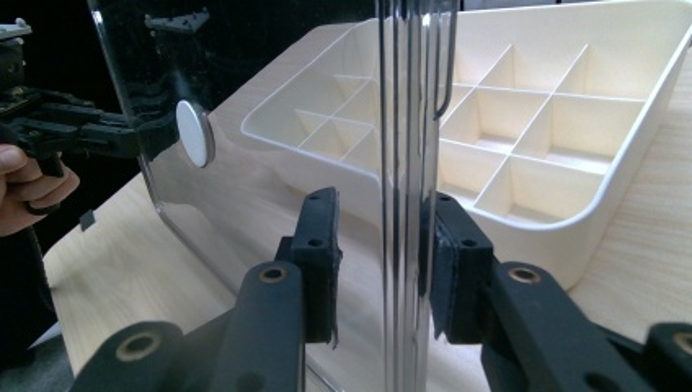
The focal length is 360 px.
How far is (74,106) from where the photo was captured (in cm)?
30.2

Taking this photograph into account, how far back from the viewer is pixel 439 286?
8.1 centimetres

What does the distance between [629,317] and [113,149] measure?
14.34 inches

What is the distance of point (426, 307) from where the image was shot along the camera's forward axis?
0.281ft

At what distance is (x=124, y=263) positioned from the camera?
1.317ft

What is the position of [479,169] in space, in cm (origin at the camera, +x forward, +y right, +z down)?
(24.5, 9.3, -1.8)

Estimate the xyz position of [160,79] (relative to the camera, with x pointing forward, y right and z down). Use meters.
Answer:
(0.215, -0.113, -0.071)

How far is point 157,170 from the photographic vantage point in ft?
0.941

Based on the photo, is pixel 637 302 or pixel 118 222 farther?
pixel 118 222

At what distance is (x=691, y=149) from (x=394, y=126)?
0.883 feet

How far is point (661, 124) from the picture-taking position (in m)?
0.250

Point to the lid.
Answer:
(261, 211)

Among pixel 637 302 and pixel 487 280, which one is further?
pixel 637 302

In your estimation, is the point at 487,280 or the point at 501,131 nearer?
the point at 487,280

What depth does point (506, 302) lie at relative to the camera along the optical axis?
0.211ft

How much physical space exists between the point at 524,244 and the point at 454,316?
4.13 inches

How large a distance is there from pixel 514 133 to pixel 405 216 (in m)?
0.248

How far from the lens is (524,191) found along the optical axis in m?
0.232
